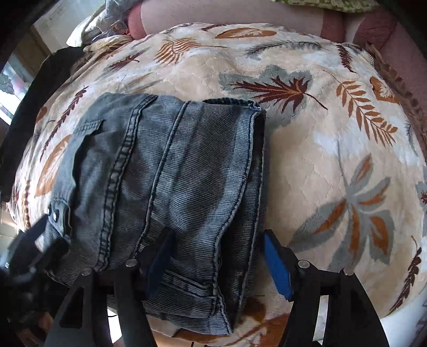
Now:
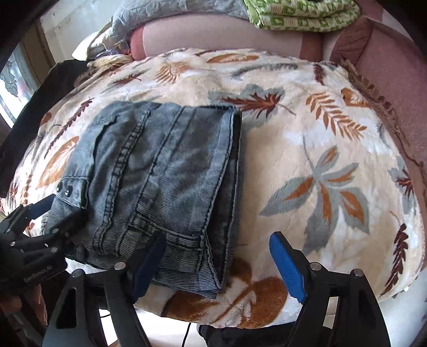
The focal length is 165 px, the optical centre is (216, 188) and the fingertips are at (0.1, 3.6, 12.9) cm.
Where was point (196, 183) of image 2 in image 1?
[206, 220]
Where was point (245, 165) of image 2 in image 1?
[269, 187]
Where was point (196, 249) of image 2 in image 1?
[208, 297]
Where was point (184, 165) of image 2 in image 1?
[191, 199]
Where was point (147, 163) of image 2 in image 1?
[144, 194]
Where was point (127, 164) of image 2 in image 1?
[121, 192]
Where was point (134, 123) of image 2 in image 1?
[124, 133]
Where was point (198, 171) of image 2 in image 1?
[208, 203]
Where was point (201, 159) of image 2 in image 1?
[211, 185]
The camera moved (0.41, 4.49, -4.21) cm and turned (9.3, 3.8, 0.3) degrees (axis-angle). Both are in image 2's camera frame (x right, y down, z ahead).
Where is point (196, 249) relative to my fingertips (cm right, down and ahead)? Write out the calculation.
In image 1: (208, 297)
Lens distortion: too large to triangulate
Estimated depth ≈ 11.6 cm
Right of the camera ≈ -1.5 cm
Down from the camera ≈ 4.5 cm
From the fingertips = (right, down, depth) − fingertips = (-1.5, 4.5, 11.6) − (0.1, 3.6, 12.9) = (-1.6, 0.9, -1.3) cm
Would closing now pinch that exact spot? yes
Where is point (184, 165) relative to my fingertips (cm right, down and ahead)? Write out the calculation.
In image 1: (191, 199)
Lens distortion: small
Without the rotation = (191, 199) rotated by (-9.3, -3.8, -0.3) degrees = (179, 227)
Shift in y = 227 − 165 = 62 px
Pixels from centre = 227 − 188 = 39 px
Depth = (focal length × move down − pixels from centre × move ahead) / shift = (165 × 4.49 − 39 × (-4.21)) / 62 = (740.85 − (-164.19)) / 62 = 905.04 / 62 = 14.6 cm
Right of the camera = (x − centre x) × depth / focal length = (184 − 216) × 14.6 / 165 = -2.8 cm
Down from the camera = (y − centre y) × depth / focal length = (165 − 188) × 14.6 / 165 = -2.0 cm
From the fingertips = (right, down, depth) − fingertips = (-2.8, -2.0, 14.6) − (0.1, 3.6, 12.9) = (-2.9, -5.6, 1.7) cm
Would closing now pinch that exact spot? no
